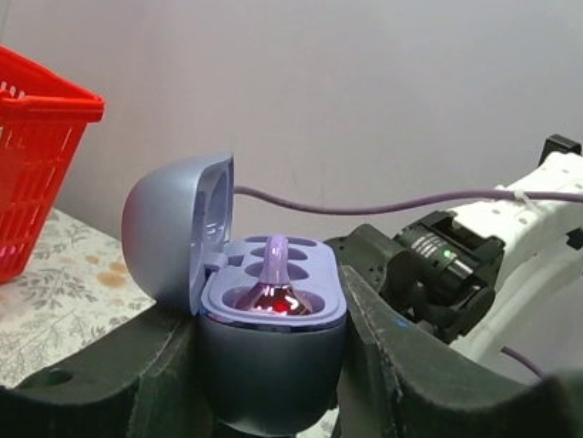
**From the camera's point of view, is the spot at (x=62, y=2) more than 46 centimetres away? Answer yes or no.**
yes

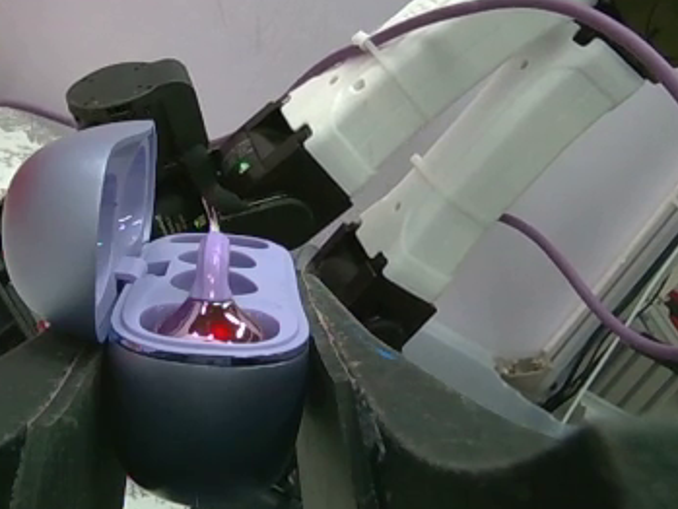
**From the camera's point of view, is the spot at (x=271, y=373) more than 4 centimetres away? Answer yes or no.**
yes

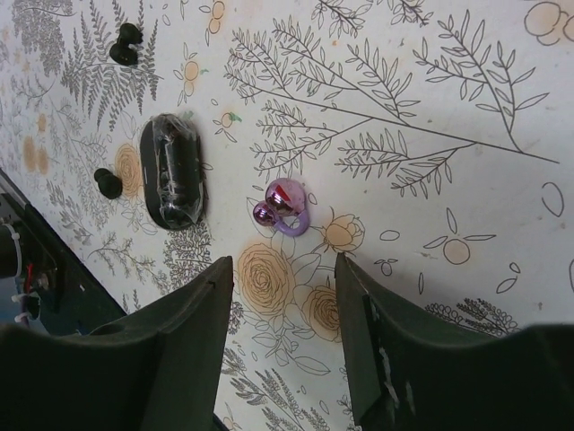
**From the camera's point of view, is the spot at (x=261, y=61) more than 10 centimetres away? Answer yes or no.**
yes

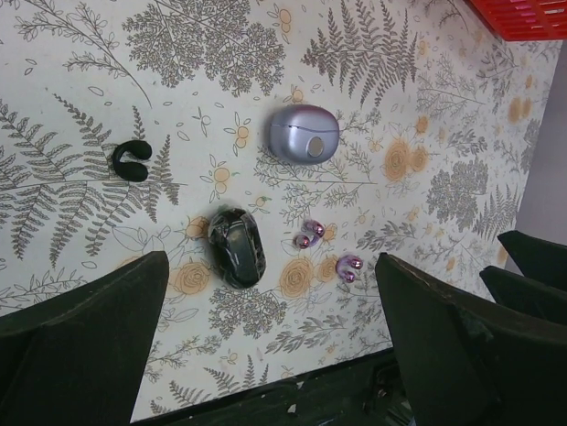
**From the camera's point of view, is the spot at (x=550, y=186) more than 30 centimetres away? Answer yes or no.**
yes

